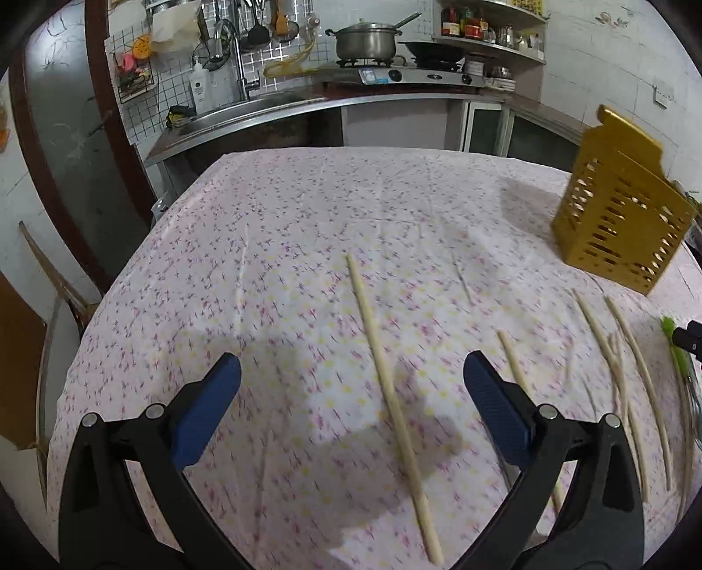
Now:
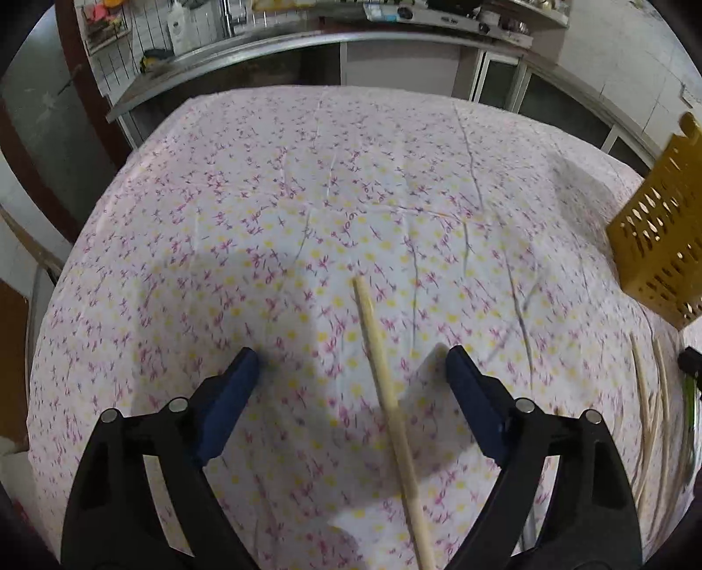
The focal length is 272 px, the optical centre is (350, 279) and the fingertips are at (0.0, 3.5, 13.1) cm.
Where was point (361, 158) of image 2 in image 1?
[353, 194]
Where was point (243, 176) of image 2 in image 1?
[276, 206]
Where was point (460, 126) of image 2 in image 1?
[426, 168]
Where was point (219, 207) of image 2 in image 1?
[262, 223]
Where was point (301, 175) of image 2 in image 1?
[314, 205]
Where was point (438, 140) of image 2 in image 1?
[407, 179]
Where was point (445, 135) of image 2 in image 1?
[413, 175]
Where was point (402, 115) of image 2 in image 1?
[383, 165]
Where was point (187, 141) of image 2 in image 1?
[230, 184]
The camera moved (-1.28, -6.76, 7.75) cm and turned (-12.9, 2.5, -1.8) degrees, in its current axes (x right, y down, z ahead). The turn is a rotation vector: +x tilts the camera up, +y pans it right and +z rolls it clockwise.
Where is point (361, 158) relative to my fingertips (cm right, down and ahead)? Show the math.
Match in image 1: (353, 194)
Lens distortion: too large to triangulate
Estimated depth ≈ 17.9 cm
Right of the camera ≈ 0.8 cm
Down from the camera ≈ -8.6 cm
Offset = (right, down, depth) - fingertips = (0.8, -8.6, 17.9) - (0.0, 3.5, 13.1) = (0.8, -12.1, 4.8) cm
Is that point where the fingertips would close? no
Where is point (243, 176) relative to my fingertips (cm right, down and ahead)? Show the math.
Match in image 1: (276, 206)
Lens distortion: too large to triangulate
Estimated depth ≈ 16.9 cm
Right of the camera ≈ -7.4 cm
Down from the camera ≈ -7.2 cm
Offset = (right, down, depth) - fingertips = (-7.4, -7.2, 16.9) - (0.0, 3.5, 13.1) = (-7.4, -10.7, 3.8) cm
Is that point where the fingertips would close? no
